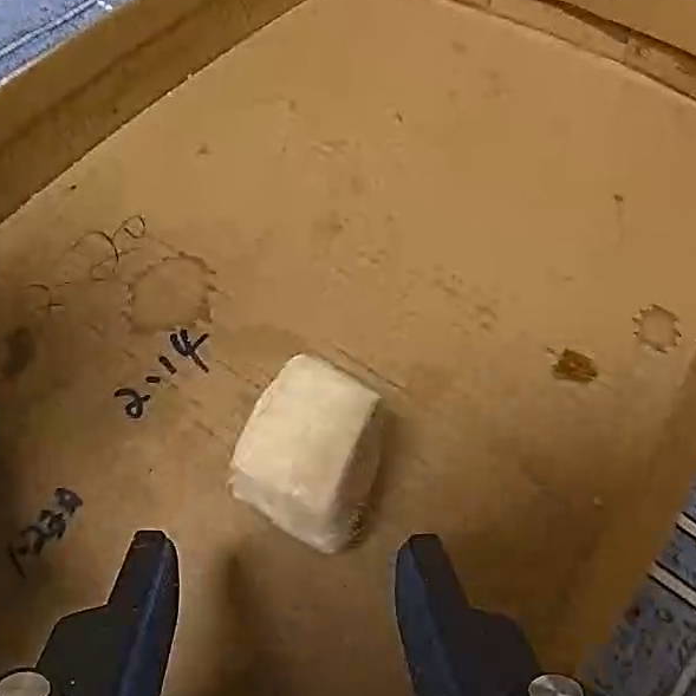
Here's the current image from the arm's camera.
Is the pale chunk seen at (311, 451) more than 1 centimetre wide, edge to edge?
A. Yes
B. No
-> A. Yes
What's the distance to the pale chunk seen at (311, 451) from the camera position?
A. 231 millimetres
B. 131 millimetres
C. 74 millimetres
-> B. 131 millimetres
